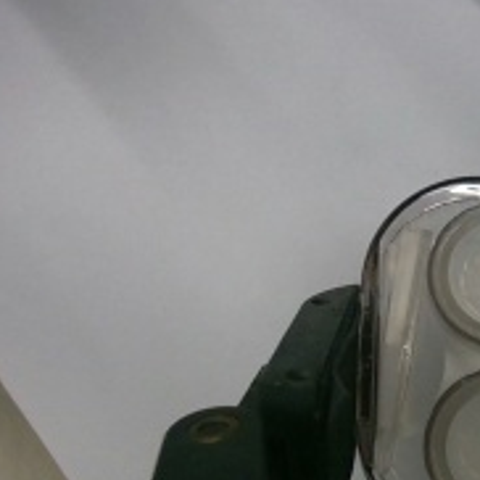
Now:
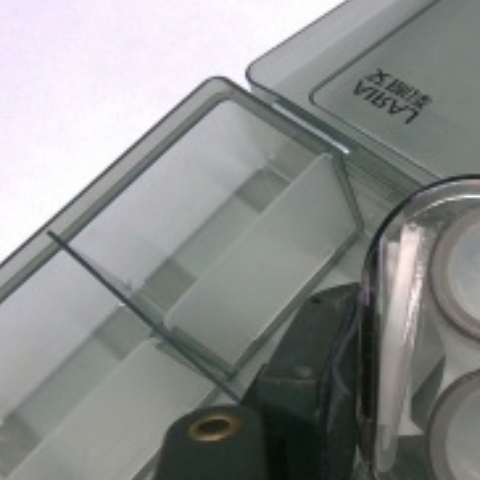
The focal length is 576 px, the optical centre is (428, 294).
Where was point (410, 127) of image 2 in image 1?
out of view
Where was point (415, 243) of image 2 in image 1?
moved
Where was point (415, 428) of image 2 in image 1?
moved
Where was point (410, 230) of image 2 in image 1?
moved
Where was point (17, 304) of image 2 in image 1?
out of view
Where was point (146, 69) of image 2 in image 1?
out of view
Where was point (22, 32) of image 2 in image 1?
out of view
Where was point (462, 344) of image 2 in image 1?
moved
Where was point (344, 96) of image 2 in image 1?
out of view
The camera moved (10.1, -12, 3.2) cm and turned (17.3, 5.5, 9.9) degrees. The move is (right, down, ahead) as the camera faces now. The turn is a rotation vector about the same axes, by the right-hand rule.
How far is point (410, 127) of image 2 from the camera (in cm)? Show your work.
Match in image 1: out of view, so can't triangulate
Depth ~ 19.7 cm
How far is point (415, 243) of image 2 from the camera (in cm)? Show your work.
Match in image 1: it moved, so can't triangulate
Depth ~ 8.8 cm
